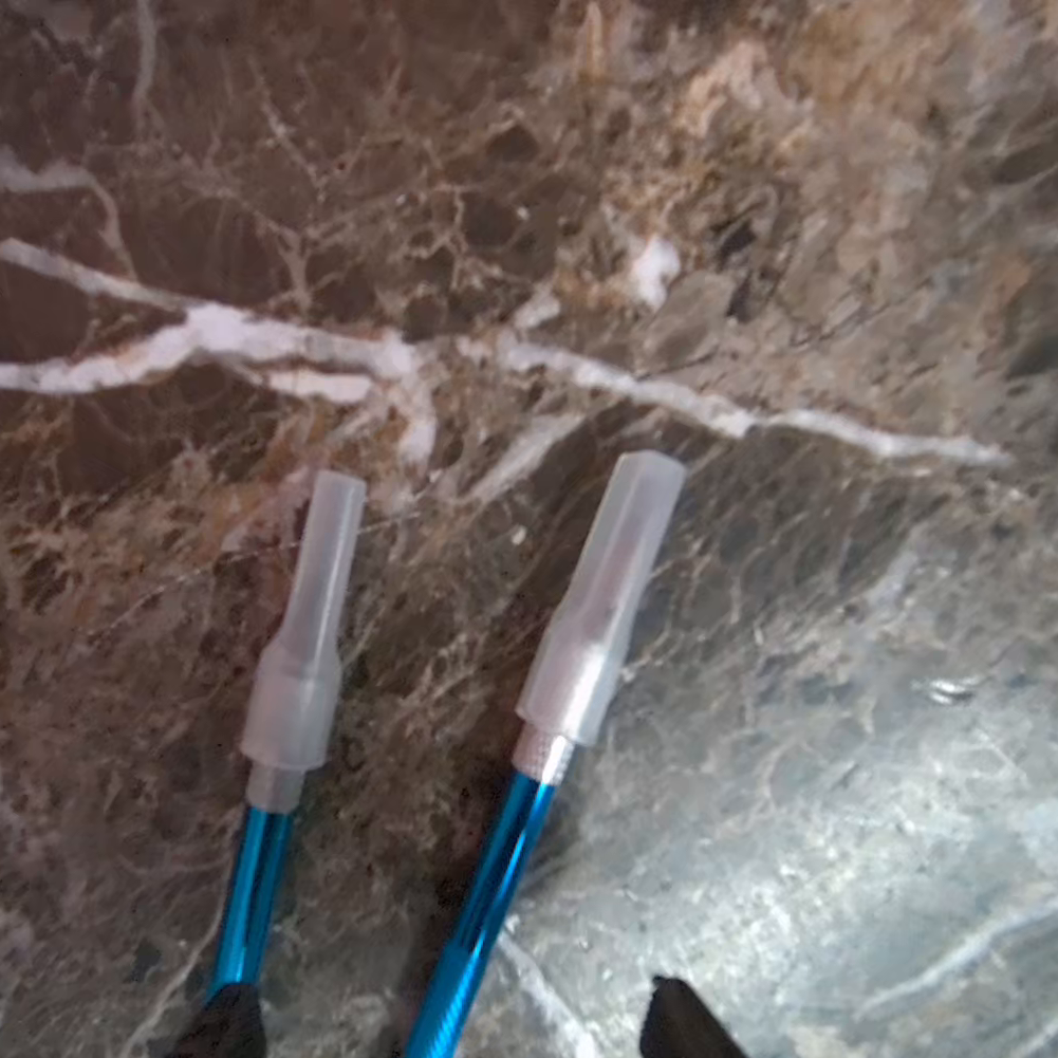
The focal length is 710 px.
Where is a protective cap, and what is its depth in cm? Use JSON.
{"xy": [585, 645], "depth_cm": 10.8}
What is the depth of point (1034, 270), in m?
0.110
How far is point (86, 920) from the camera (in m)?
0.117
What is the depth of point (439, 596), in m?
0.113
